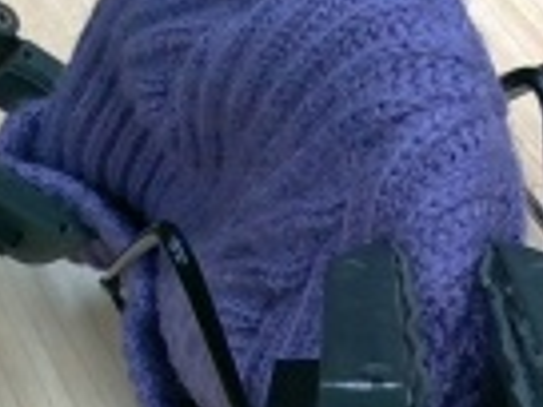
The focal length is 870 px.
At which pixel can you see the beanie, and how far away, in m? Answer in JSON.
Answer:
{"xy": [305, 81], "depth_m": 0.139}

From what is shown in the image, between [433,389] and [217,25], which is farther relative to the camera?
[217,25]

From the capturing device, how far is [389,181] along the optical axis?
11.8 cm

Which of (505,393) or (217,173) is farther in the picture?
(217,173)

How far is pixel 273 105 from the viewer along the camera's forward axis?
0.147m

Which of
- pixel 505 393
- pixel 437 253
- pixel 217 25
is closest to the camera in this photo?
pixel 505 393

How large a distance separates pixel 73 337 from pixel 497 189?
0.705ft

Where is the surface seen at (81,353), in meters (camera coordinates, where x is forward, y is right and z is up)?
(0.301, -0.063, -0.051)

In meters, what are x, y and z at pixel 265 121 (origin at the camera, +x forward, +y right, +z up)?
(0.151, -0.001, 0.014)

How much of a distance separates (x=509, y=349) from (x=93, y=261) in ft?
0.556

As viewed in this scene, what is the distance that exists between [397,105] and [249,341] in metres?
0.051

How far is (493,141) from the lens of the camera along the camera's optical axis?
0.125 metres

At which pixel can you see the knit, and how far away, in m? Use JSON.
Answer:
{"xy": [445, 321], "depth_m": 0.101}

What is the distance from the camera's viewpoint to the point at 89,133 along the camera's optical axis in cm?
21.4

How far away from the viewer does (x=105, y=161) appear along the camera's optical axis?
214 mm

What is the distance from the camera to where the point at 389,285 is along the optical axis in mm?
95

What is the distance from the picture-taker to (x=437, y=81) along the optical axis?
0.411 ft

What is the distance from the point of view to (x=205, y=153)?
171mm

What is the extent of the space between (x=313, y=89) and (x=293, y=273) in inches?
1.17
